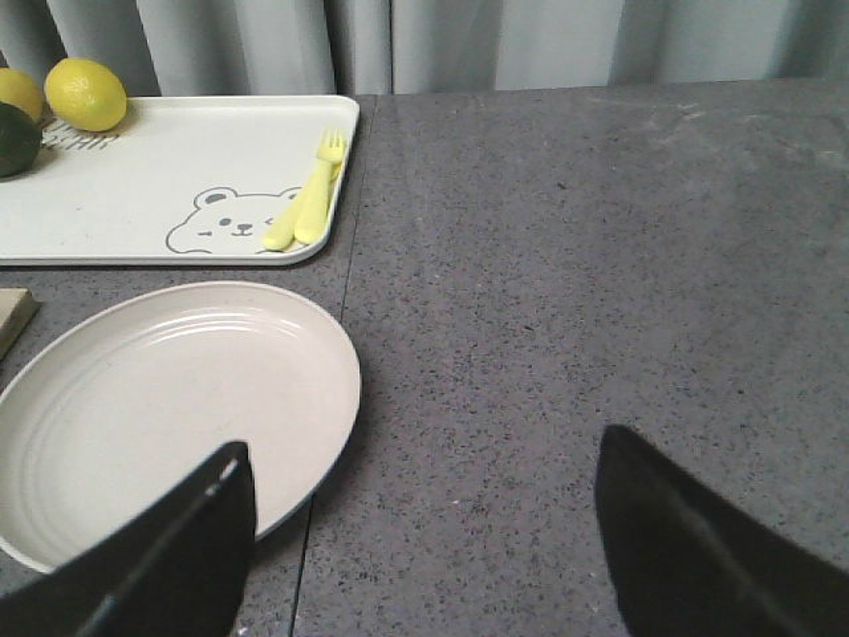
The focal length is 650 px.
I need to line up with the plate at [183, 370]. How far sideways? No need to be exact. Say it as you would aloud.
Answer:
Left: fifteen centimetres.
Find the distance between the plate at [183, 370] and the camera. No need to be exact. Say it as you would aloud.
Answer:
Forty centimetres.
